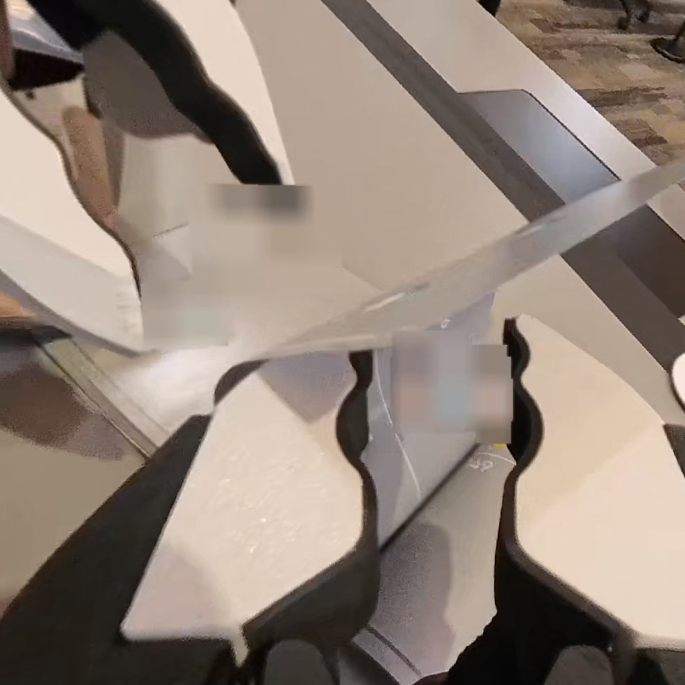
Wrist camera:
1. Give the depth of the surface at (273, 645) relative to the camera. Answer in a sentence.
The surface at (273, 645) has a depth from the camera of 2.6 in.
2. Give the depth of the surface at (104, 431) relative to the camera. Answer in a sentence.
The surface at (104, 431) has a depth from the camera of 9.1 in.
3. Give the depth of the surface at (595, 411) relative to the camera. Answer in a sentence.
The surface at (595, 411) has a depth from the camera of 3.6 in.
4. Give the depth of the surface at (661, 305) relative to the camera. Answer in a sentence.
The surface at (661, 305) has a depth from the camera of 13.5 in.
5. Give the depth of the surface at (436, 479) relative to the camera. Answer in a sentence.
The surface at (436, 479) has a depth from the camera of 8.9 in.
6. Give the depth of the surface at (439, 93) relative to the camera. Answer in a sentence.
The surface at (439, 93) has a depth from the camera of 17.7 in.
